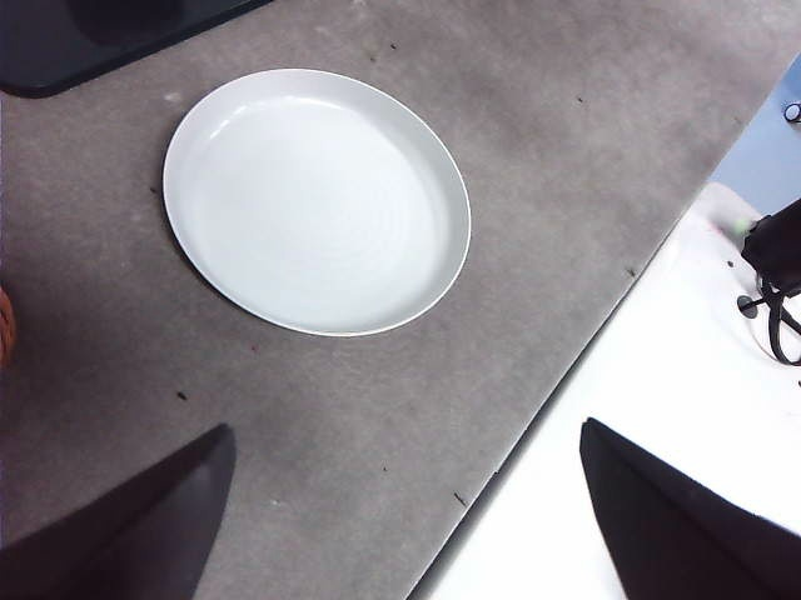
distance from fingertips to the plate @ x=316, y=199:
25.9 cm
